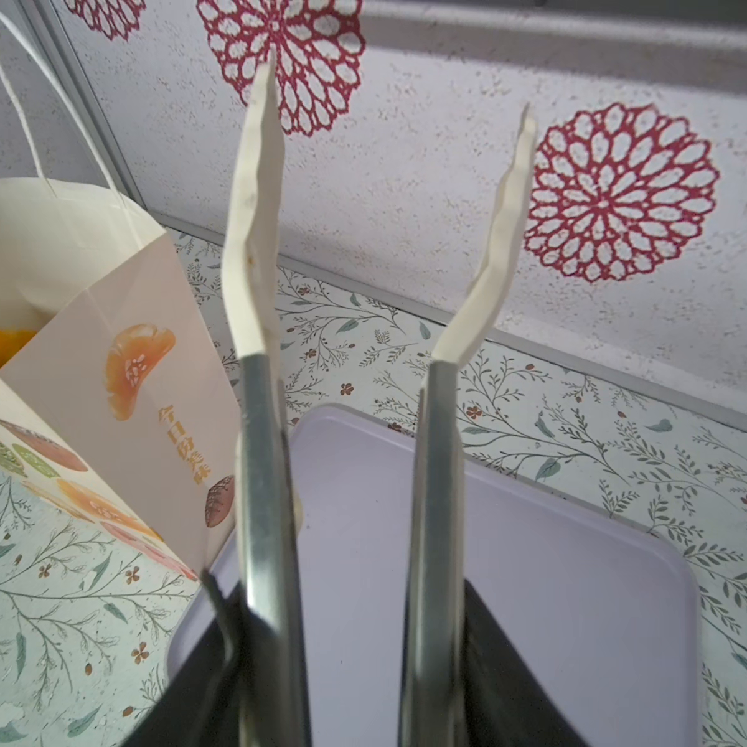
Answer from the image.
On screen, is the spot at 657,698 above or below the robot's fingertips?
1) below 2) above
1) below
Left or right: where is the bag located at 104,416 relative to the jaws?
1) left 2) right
1) left
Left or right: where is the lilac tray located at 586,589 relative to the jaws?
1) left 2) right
2) right
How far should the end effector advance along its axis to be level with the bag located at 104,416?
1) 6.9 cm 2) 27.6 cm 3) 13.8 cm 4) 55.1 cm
3) 13.8 cm
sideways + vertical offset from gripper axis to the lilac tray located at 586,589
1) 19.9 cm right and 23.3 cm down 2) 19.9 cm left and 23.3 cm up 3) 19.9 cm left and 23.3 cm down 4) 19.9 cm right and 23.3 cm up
1) 19.9 cm right and 23.3 cm down
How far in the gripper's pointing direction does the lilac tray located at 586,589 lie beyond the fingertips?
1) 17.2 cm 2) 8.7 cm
1) 17.2 cm
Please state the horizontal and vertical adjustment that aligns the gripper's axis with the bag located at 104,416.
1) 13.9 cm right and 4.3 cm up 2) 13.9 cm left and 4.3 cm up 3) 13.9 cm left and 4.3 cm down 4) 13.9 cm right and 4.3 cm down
3) 13.9 cm left and 4.3 cm down
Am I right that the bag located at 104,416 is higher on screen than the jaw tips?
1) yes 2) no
1) yes
